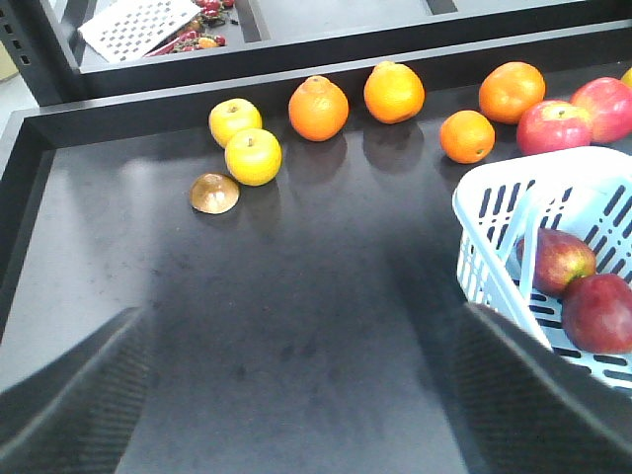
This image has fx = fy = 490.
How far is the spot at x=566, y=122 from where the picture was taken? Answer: 25.4in
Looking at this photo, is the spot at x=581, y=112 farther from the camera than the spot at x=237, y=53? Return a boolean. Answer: False
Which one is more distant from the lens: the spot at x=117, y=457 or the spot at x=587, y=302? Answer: The spot at x=587, y=302
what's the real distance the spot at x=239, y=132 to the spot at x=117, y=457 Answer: 24.5in
